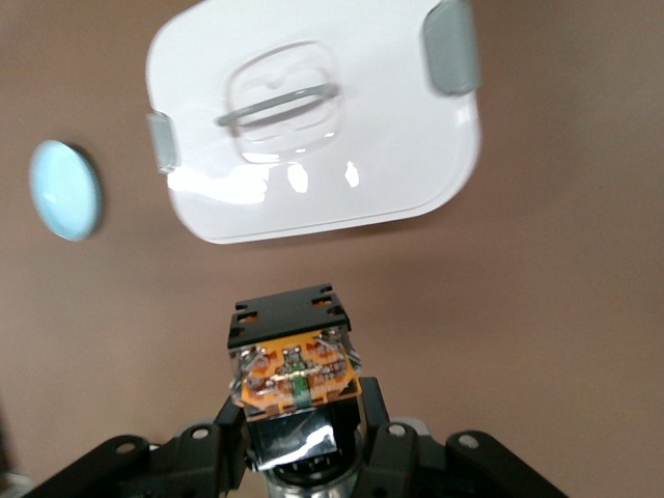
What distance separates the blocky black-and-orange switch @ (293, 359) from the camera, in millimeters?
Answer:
120 millimeters.
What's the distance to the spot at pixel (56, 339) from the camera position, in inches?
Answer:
35.0 inches.
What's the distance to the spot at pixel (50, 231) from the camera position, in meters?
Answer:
0.825 meters.
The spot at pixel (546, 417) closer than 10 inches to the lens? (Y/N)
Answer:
N.
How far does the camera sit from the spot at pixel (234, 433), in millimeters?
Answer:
124 millimeters.
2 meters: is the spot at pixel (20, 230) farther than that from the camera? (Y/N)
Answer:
N.
